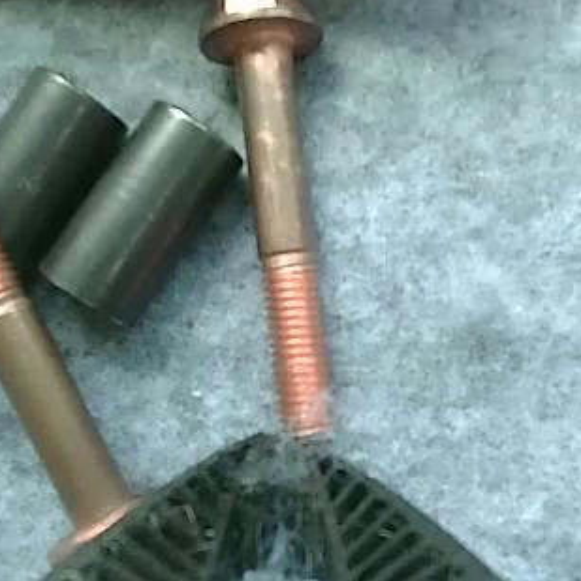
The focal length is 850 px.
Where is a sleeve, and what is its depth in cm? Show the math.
Pixel: (145, 209)
Edges: (81, 303), (204, 127)
Apparent size = √((204 - 81)² + (303 - 127)²) = 215 px
Physical size ≈ 3.4 cm
Distance from the camera = focal length · physical size / apparent size = 850 · 3.4 / 215 = 13.4 cm
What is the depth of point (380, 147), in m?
0.147
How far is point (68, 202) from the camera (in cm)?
14.3
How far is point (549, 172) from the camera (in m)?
0.143
